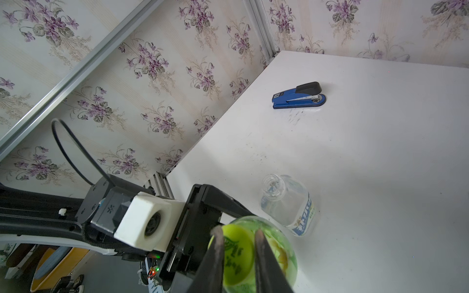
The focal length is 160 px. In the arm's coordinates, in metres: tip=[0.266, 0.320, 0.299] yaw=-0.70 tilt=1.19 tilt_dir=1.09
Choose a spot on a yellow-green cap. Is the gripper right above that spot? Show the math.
Yellow-green cap: pixel (237, 255)
Spot straight below the gripper: (239, 240)
Offset right in the picture ≈ -0.002 m
Offset up in the picture ≈ -0.007 m
Picture right, in the arm's axes = (cos(yaw), sin(yaw)) = (cos(-0.70), sin(-0.70)) = (0.765, -0.644)
Picture up, in the arm's axes = (-sin(yaw), cos(yaw)) = (0.644, 0.765)
Move = offset right × picture right + offset up × picture up = -0.002 × (0.765, -0.644) + (-0.007) × (0.644, 0.765) = (-0.006, -0.004) m
Target = tip + move = (0.266, 0.320) + (-0.006, -0.004) = (0.260, 0.316) m
Length of the move = √((-0.006)² + (-0.004)²) = 0.007 m
Lined up (within 0.02 m)? 0.007 < 0.02, so yes
